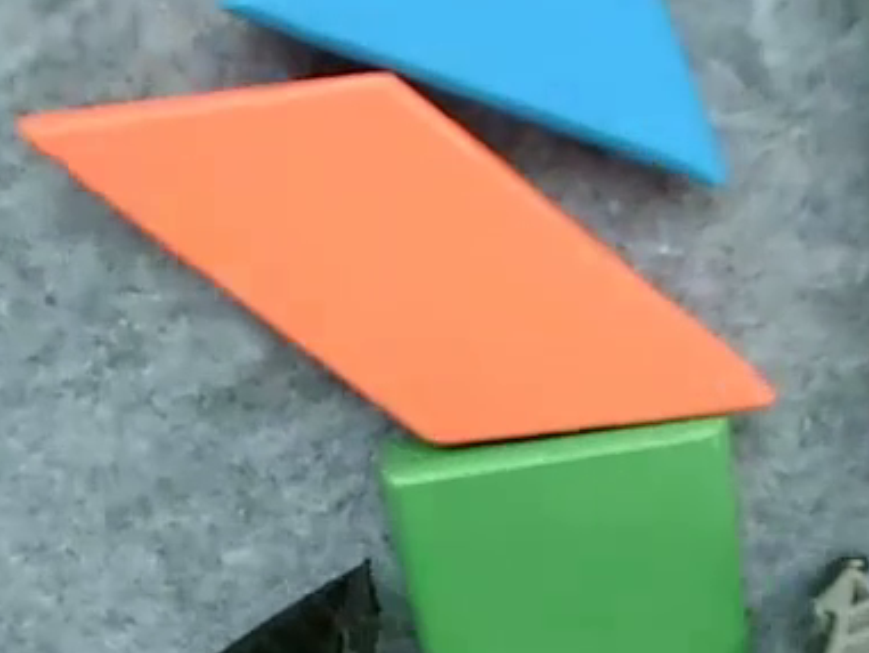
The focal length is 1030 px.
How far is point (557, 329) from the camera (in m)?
0.098
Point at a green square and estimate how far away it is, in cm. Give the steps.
Location: (569, 576)
Edge pixels: (406, 590), (740, 566)
Size in the image = sqrt((740 - 406)**2 + (590 - 566)**2) = 335 px
Real size ~ 3.4 cm
Depth = focal length * real size / size in the image = 1030 * 3.4 / 335 = 10.5 cm
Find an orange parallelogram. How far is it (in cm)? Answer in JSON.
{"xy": [391, 252], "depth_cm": 9.5}
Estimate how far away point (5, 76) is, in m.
0.099
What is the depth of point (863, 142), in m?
0.099
